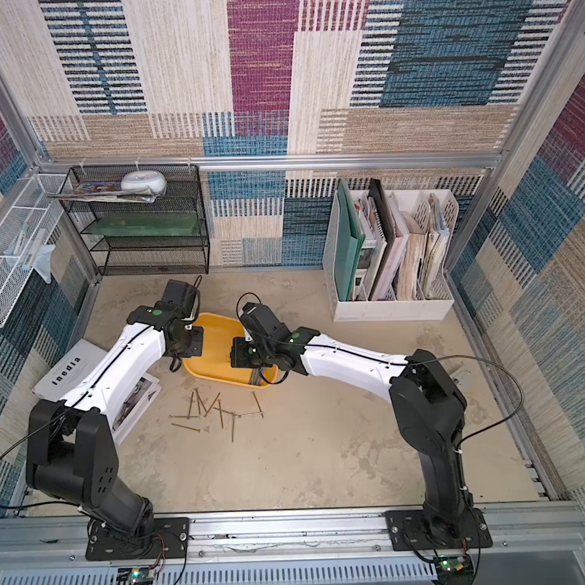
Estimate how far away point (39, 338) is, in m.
0.963
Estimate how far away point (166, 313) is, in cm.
62.6
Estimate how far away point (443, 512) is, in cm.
63.4
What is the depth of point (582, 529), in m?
0.767
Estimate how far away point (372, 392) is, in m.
0.576
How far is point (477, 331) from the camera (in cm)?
111.6
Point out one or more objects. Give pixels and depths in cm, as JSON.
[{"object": "green folder", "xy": [348, 235], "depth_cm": 86.6}, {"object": "steel nail", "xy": [180, 425], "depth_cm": 90.0}, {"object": "black wire mesh shelf", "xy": [131, 219], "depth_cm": 109.5}, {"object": "white file organizer box", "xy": [386, 251], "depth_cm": 90.1}, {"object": "white round object on shelf", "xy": [154, 181], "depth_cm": 90.1}]
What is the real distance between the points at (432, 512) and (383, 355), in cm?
32.6
